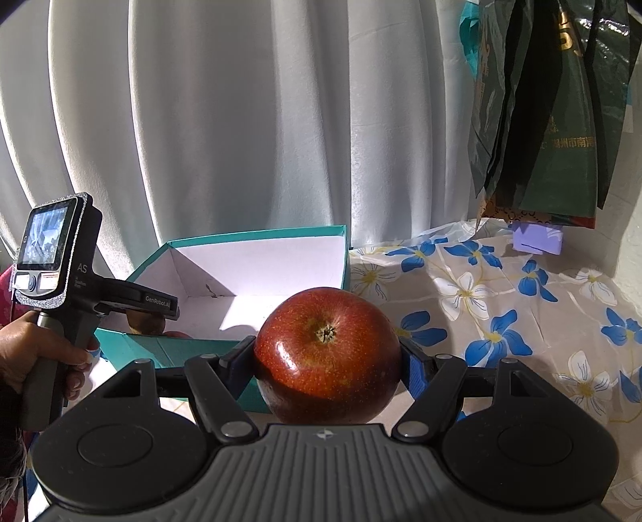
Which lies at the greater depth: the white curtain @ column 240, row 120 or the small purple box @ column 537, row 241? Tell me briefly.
The white curtain is the more distant one.
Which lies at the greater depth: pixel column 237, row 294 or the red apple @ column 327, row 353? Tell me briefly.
Pixel column 237, row 294 is the more distant one.
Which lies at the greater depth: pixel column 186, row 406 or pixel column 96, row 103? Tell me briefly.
Pixel column 96, row 103 is the more distant one.
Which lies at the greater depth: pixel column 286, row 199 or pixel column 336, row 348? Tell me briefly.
Pixel column 286, row 199 is the more distant one.
